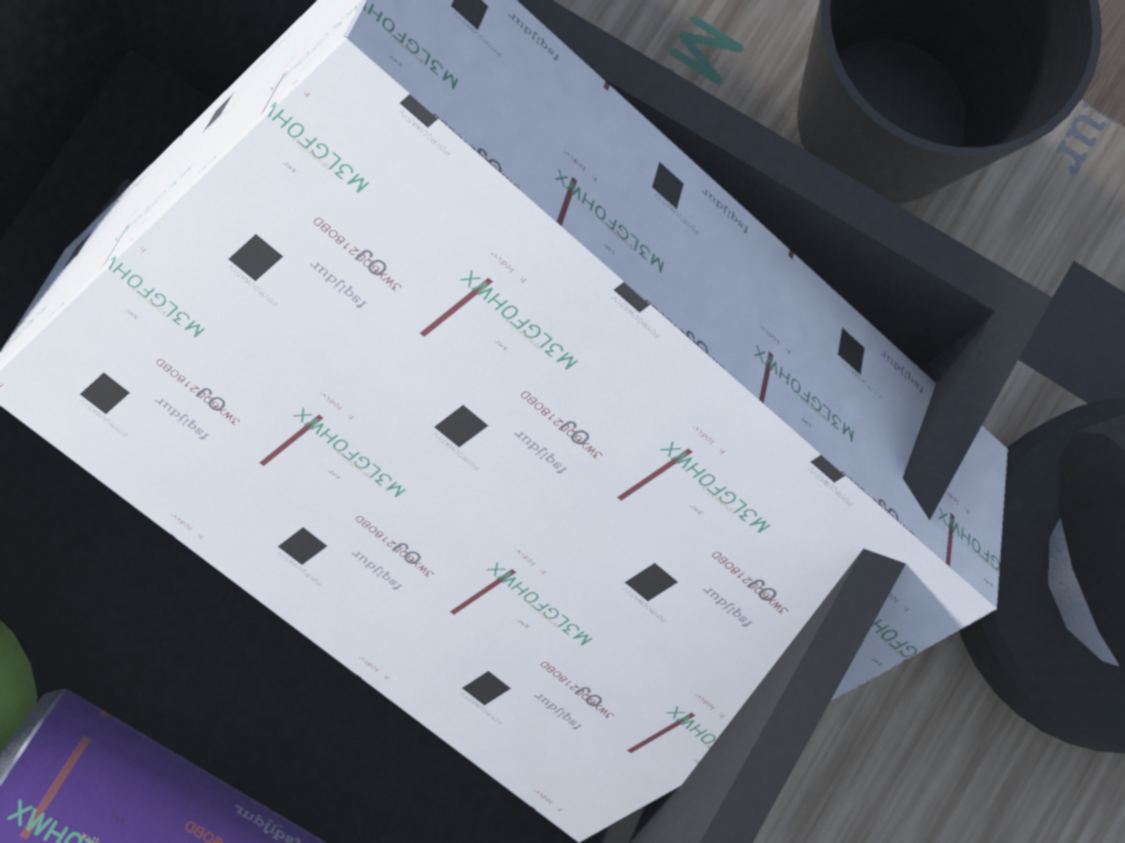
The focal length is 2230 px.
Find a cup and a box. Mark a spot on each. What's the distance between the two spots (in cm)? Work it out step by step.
Cup: pixel (940, 85), depth ≈ 80.8 cm
Box: pixel (497, 400), depth ≈ 54.4 cm
Gap in the image plane ≈ 19.3 cm
Depth gap = 80.8 - 54.4 = 26.4 cm
Distance = √(gap in the image plane² + depth gap²) = √(19.3² + 26.4²) = 32.7 cm
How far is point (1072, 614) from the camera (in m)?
0.735
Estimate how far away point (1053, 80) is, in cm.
73.6
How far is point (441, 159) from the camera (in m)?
0.502
